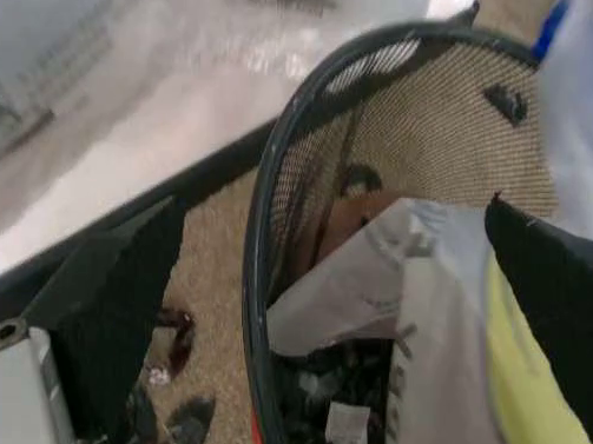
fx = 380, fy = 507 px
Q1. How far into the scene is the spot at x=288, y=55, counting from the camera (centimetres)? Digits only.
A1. 25.9

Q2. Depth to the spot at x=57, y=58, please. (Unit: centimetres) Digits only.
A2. 15.9

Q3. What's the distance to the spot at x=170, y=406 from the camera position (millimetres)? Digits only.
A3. 354

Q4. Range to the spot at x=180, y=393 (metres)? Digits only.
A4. 0.360

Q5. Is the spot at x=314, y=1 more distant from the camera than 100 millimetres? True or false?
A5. true

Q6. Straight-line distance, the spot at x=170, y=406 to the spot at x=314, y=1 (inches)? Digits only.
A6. 11.3

